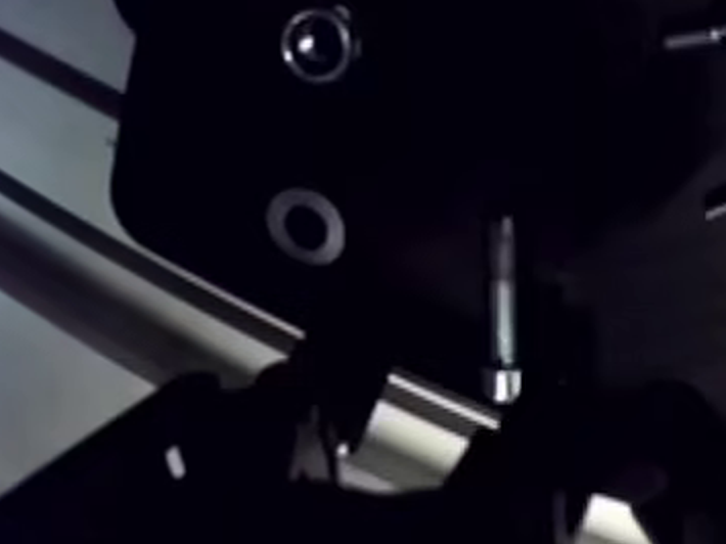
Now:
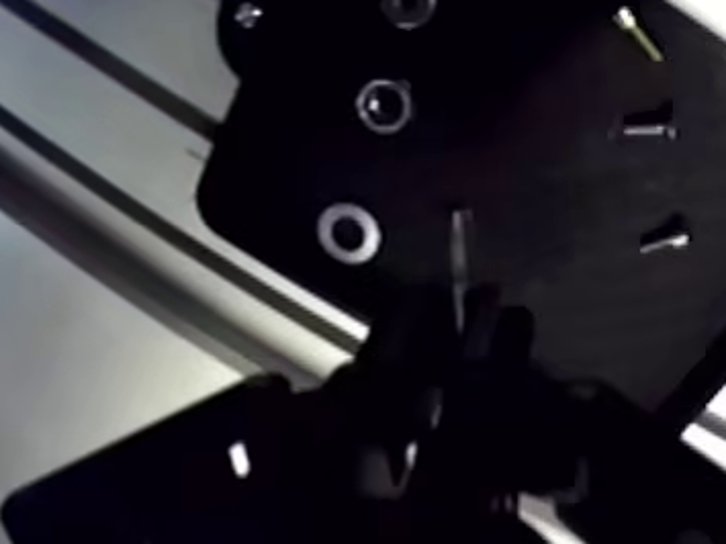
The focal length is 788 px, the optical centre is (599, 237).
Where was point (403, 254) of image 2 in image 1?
[377, 249]
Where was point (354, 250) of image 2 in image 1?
[317, 249]
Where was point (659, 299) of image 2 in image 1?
out of view
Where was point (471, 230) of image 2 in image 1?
[464, 206]
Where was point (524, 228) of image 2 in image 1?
[537, 196]
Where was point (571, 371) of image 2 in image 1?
[626, 385]
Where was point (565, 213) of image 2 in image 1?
[593, 171]
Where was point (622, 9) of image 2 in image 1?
out of view
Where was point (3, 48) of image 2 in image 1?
out of view
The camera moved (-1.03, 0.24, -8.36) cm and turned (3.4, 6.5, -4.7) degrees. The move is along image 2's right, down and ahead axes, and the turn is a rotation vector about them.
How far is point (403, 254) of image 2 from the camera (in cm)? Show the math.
Same point in image 1: (377, 249)
Lens distortion: small
Without the rotation = (377, 249) rotated by (-3.4, -6.5, 4.7) degrees = (274, 274)
Parallax in x = 274 − 403 = -129 px
Pixels from centre = 274 − 599 = -325 px
Depth = (focal length × move right − pixels from centre × move ahead) ÷ parallax = (788 × (-1.03) − (-325) × (-8.36)) ÷ (-129) = (-811.64 − 2717) ÷ (-129) = -3528.64 ÷ (-129) = 27.4 cm
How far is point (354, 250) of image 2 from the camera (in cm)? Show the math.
Same point in image 1: (317, 249)
Lens distortion: too large to triangulate
Depth ≈ 27.4 cm
